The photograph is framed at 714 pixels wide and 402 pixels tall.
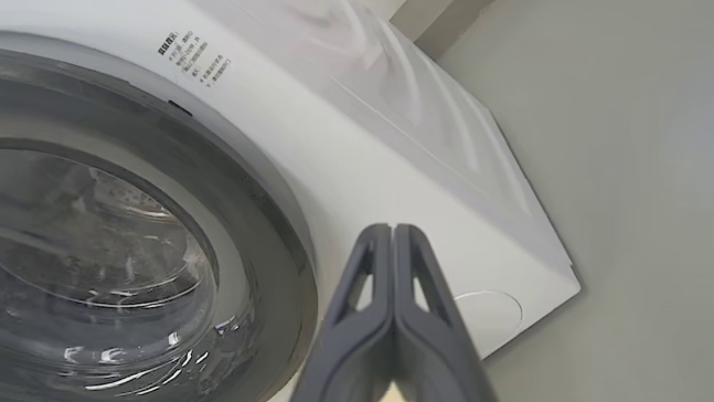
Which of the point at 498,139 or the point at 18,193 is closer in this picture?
the point at 18,193

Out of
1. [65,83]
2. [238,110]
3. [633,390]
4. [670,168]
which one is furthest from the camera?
[670,168]

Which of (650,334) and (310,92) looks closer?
(310,92)

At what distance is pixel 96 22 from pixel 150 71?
0.047 meters

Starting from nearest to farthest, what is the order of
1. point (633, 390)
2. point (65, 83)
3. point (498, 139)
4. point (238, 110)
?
point (65, 83) < point (238, 110) < point (633, 390) < point (498, 139)

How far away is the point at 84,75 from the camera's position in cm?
35.7

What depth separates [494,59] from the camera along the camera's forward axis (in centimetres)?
98.1

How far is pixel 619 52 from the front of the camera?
2.417 ft

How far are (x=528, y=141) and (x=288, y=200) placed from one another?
0.475 metres

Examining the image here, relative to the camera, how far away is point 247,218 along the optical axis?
1.396 feet

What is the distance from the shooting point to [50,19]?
363mm

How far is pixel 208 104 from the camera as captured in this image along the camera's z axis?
16.10 inches

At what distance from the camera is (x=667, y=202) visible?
562mm

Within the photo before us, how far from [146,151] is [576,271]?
1.535 ft

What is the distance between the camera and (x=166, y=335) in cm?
59.9

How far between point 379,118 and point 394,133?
0.019 meters

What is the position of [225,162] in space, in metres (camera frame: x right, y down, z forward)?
(-0.094, -0.028, 0.394)

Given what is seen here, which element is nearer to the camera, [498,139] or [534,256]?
[534,256]

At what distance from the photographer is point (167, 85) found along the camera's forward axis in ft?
1.287

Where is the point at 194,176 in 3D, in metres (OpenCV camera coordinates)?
(-0.119, -0.019, 0.402)

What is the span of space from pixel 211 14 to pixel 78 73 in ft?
0.313

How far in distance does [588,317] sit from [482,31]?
68.4 centimetres

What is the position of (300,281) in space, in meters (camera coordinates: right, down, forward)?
(-0.047, 0.066, 0.464)
